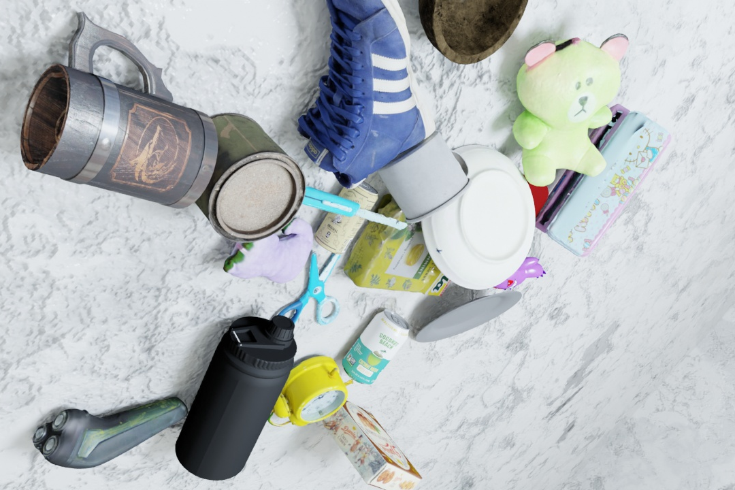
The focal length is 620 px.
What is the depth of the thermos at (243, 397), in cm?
71.1
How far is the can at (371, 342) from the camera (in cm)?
87.1
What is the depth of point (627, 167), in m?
0.866
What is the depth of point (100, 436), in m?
0.626
